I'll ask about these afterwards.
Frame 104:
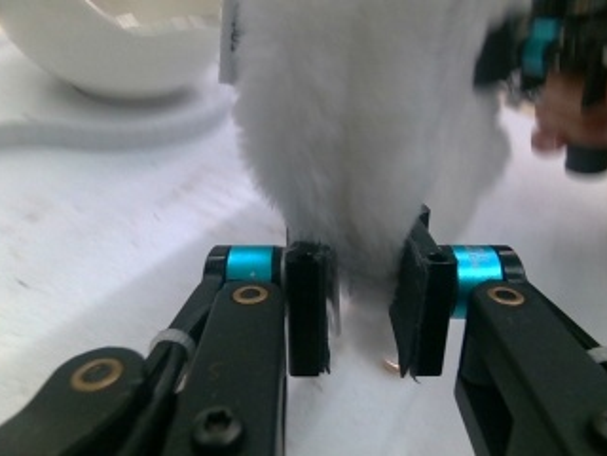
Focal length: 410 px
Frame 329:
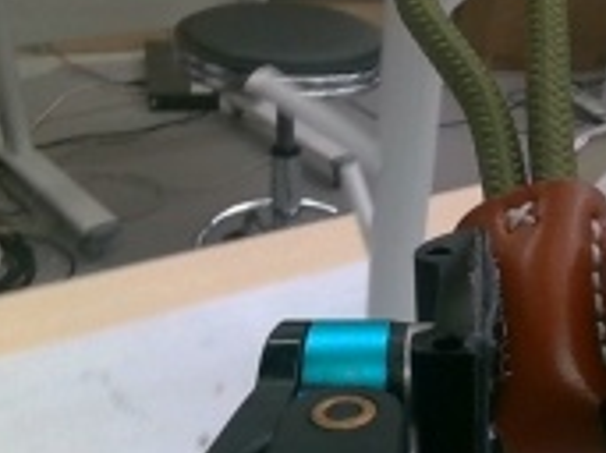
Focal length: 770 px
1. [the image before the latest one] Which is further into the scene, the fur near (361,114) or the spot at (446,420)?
the spot at (446,420)
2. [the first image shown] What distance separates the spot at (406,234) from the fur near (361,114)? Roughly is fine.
0.03 m
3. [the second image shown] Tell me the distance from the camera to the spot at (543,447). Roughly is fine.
0.09 m
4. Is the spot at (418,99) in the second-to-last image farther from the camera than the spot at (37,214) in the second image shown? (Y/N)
N
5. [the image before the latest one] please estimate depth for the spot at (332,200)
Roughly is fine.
0.09 m
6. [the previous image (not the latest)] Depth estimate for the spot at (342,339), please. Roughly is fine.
0.18 m
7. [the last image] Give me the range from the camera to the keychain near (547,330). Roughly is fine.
0.09 m
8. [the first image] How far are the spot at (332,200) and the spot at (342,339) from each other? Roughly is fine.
0.11 m
